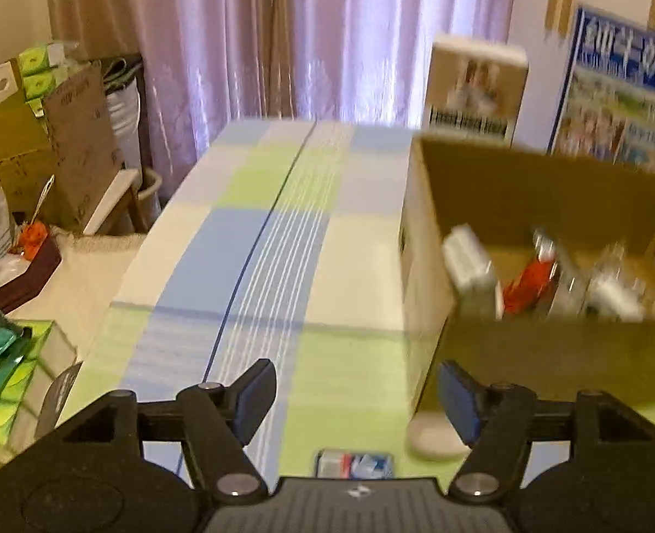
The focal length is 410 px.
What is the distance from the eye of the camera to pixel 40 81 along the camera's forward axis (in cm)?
94.2

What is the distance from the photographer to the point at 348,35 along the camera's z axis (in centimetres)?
129.6

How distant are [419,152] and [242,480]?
0.312m

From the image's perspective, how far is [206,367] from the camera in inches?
12.77

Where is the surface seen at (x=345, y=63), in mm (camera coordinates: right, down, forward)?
(53, -736, 1358)

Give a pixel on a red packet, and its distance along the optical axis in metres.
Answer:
(528, 281), 0.334 metres

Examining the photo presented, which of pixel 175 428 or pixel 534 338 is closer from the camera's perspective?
pixel 175 428

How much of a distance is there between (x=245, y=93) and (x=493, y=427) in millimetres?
1537

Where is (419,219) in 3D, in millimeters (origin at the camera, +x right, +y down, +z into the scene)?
(67, -34, 292)

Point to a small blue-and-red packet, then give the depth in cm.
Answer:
(354, 463), 23.3 cm

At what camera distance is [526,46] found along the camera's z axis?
3.378 ft

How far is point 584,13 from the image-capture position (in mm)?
429

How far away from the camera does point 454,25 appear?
1203 mm

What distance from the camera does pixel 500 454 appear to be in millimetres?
66

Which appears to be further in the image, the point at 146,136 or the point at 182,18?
the point at 146,136

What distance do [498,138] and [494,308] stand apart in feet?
1.052

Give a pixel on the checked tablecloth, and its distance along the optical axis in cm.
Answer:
(268, 248), 43.7 cm

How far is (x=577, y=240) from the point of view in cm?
41.0

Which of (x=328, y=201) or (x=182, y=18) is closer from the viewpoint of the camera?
(x=328, y=201)

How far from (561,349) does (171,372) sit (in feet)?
0.963
